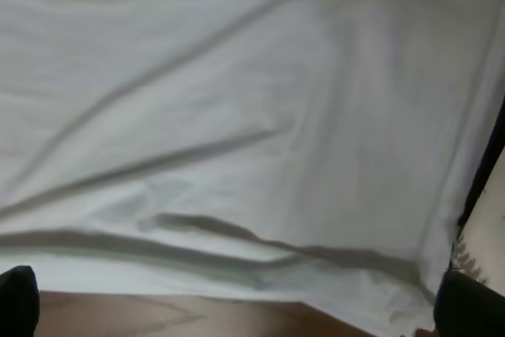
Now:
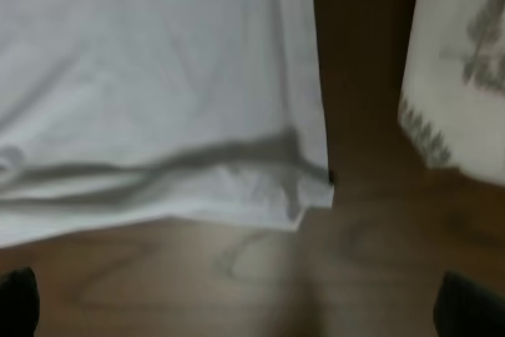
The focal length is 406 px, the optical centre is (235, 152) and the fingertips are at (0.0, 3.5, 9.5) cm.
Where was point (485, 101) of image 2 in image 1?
out of view
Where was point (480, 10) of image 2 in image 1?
out of view
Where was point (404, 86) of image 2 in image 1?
[464, 234]
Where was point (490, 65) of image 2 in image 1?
out of view
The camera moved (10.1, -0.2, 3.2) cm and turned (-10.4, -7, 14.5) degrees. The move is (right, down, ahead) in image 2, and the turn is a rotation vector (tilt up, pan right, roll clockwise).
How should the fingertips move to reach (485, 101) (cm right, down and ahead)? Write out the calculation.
Match in image 1: out of view, so can't triangulate
Depth by eye ~ 20.6 cm
Right of the camera = (x - centre x) * depth / focal length = (485 - 235) * 20.6 / 406 = 12.7 cm
Down from the camera = (y - centre y) * depth / focal length = (101 - 152) * 20.6 / 406 = -2.6 cm
From the fingertips = (right, down, depth) - fingertips = (12.7, -2.6, 20.6) - (0.0, 3.5, 9.5) = (12.7, -6.1, 11.1) cm
Between the fingers? no
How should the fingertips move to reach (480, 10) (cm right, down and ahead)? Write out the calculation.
Match in image 1: out of view, so can't triangulate
Depth by eye ~ 18.6 cm
Right of the camera ~ 11.4 cm
Down from the camera ~ -6.6 cm
From the fingertips = (right, down, depth) - fingertips = (11.4, -6.6, 18.6) - (0.0, 3.5, 9.5) = (11.4, -10.1, 9.1) cm
Between the fingers? no
